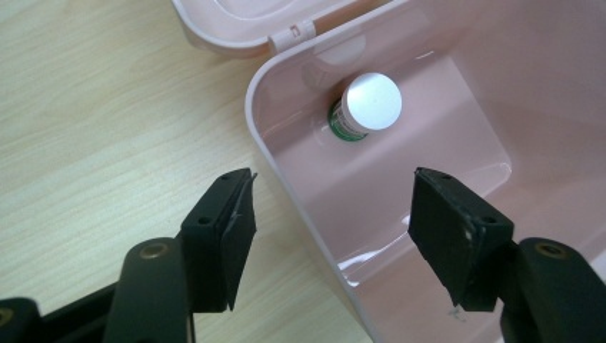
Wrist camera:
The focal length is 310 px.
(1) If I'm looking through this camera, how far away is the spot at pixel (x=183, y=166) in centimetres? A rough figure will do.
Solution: About 24 centimetres.
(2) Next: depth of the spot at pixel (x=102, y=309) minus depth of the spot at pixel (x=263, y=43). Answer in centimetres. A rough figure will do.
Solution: About -7 centimetres.
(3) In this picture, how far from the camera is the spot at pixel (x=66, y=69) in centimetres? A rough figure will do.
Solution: About 23 centimetres.
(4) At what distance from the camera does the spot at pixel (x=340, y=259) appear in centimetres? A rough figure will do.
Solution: About 25 centimetres.
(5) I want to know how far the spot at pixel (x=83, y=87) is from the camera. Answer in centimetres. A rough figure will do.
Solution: About 23 centimetres.
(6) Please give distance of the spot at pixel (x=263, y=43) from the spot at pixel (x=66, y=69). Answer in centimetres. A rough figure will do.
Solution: About 19 centimetres.
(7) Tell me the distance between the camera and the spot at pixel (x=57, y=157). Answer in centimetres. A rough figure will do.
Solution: About 23 centimetres.
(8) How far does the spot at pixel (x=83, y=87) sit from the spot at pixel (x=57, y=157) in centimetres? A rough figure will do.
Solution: About 6 centimetres.
